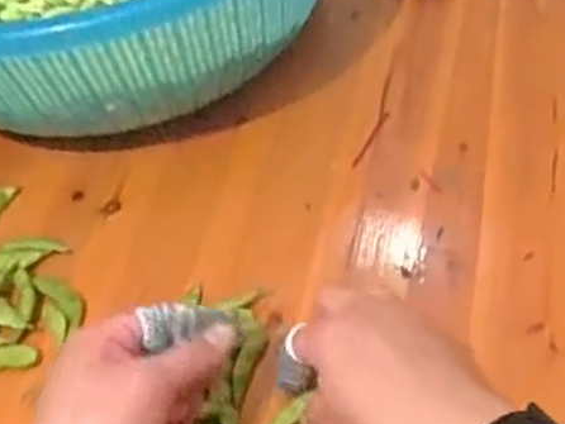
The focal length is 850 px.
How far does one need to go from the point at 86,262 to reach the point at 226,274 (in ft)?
0.319

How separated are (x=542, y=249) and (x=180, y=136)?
0.936 feet

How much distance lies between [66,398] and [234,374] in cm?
13.1

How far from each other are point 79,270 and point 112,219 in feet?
0.153

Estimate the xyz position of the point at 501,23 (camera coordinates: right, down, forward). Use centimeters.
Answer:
(18.0, -15.6, 68.8)

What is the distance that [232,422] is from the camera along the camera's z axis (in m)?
0.494

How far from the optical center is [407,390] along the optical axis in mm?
402

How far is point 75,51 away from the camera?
540 millimetres

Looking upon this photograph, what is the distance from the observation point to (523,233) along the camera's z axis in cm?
54.8

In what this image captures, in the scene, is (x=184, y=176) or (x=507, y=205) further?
(x=184, y=176)

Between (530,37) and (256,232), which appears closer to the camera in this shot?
(256,232)

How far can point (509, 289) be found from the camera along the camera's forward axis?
1.725ft

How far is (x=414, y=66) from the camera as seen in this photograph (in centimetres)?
67.2

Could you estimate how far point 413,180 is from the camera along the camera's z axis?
59.5 cm

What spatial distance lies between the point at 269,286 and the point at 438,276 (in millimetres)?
110

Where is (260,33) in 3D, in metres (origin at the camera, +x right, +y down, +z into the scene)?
(-0.014, -0.126, 0.611)

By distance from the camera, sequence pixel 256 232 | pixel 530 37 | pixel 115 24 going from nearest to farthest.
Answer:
1. pixel 115 24
2. pixel 256 232
3. pixel 530 37

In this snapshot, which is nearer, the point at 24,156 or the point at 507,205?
the point at 507,205

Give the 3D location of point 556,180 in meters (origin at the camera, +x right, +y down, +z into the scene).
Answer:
(0.190, -0.022, 0.571)

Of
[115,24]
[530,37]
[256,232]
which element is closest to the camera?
[115,24]

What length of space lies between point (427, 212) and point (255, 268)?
12.3 centimetres

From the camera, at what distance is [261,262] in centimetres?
57.2

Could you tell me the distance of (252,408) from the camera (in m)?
0.501
